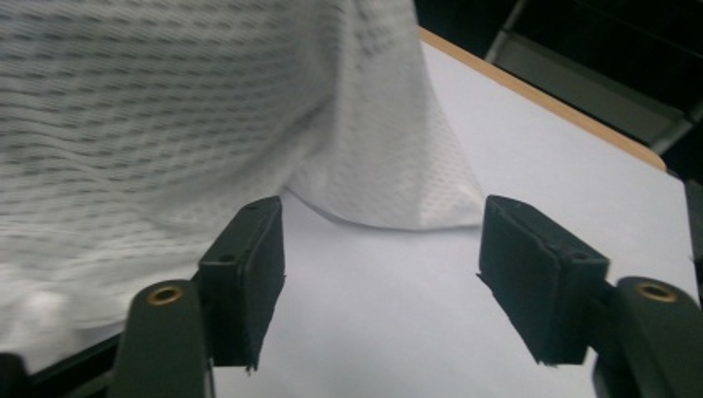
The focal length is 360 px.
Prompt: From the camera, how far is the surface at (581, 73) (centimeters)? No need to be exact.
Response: 154 centimeters

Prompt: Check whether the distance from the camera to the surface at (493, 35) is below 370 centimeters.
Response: yes

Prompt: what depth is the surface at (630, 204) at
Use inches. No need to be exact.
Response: 13 inches

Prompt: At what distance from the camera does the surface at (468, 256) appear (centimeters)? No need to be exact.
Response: 23 centimeters

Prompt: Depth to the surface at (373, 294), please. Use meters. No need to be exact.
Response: 0.20 meters

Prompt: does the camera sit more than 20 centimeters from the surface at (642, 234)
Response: yes

